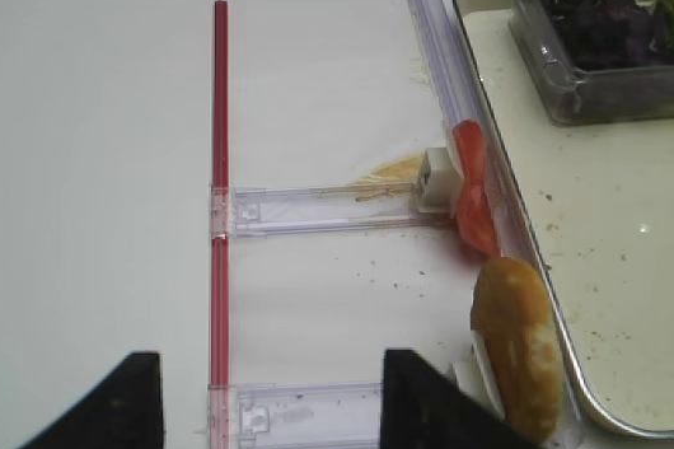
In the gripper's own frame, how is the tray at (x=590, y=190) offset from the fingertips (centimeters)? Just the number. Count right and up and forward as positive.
+21.0, -4.1, +28.7
